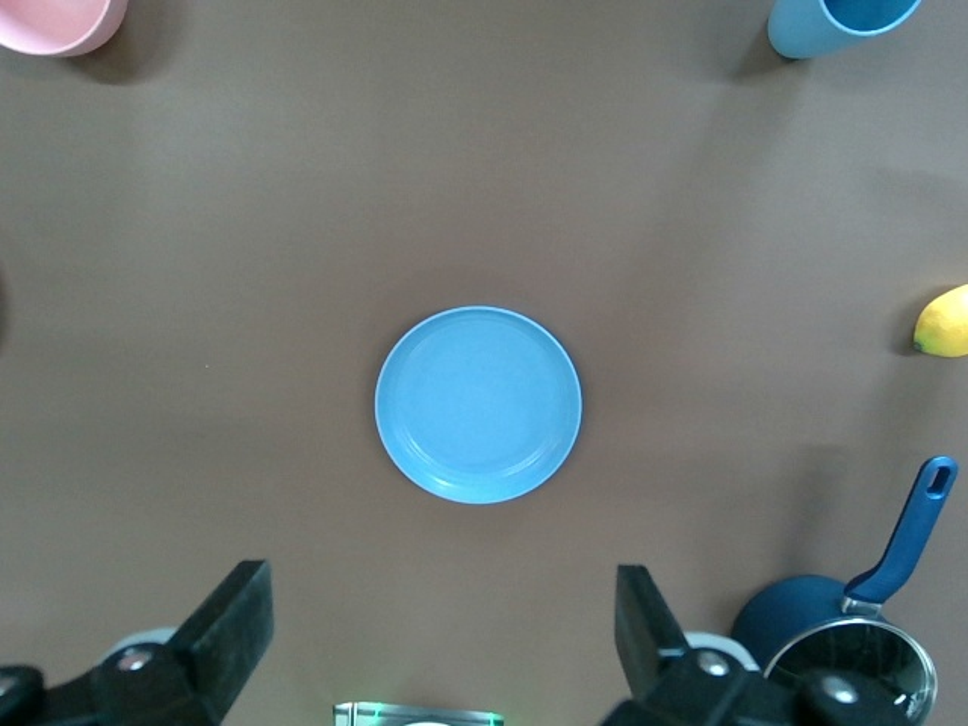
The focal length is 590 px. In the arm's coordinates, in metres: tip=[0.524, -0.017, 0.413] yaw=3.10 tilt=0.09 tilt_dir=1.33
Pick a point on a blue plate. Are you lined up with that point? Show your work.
Blue plate: pixel (478, 392)
Where the gripper would land: (479, 341)
Gap right in the picture ~ -0.002 m
Gap up in the picture ~ -0.050 m
Picture right, in the arm's axes = (cos(yaw), sin(yaw)) = (cos(3.10), sin(3.10)) = (-0.999, 0.042)
Picture up, in the arm's axes = (-sin(yaw), cos(yaw)) = (-0.042, -0.999)
Move = gap right * picture right + gap up * picture up = -0.002 * (-0.999, 0.042) + (-0.050) * (-0.042, -0.999) = (0.004, 0.050) m
New position = tip + move = (0.524, -0.017) + (0.004, 0.050) = (0.528, 0.033) m
Distance to move = sqrt(0.004**2 + 0.050**2) = 0.050 m
Lined up (within 0.02 m)? 0.050 >= 0.02, so no
